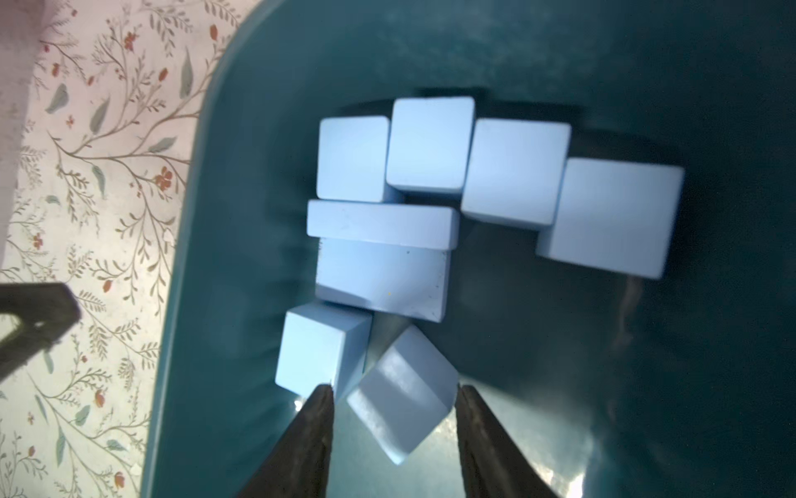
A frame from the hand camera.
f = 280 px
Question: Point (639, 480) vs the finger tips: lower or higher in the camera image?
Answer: lower

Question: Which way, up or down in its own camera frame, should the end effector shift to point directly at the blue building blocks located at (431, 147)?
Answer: up

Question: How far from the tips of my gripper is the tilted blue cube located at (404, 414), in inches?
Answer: 0.3 in

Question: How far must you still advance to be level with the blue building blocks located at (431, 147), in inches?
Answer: 1.6 in

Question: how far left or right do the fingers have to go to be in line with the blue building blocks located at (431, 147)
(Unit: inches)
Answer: 0.5 in to the right

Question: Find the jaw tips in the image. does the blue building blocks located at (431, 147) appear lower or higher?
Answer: higher

